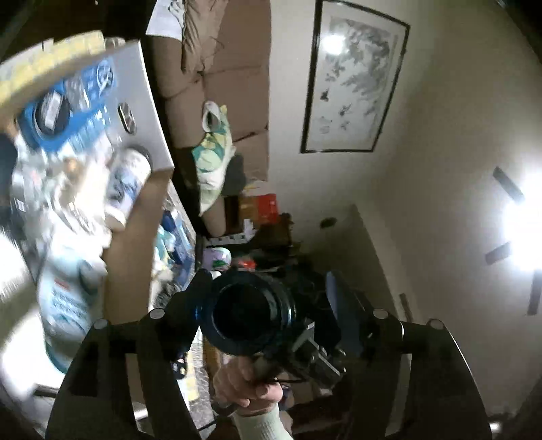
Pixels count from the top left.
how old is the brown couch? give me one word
unknown

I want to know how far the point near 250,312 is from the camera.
10.8 cm

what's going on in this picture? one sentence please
it's a tilted view of a cluttered room, with a box full of packaged items on the left, a brown couch, a framed picture on the wall, and a hand in a light sleeve holding some dark equipment.

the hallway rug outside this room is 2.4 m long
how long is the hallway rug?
the hallway rug is 2.4 m long.

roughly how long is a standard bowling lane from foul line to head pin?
about 18.3 m (60 feet)

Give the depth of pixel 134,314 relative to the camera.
19.5 cm

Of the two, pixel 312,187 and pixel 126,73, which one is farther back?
pixel 312,187

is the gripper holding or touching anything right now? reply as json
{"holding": null, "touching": null}

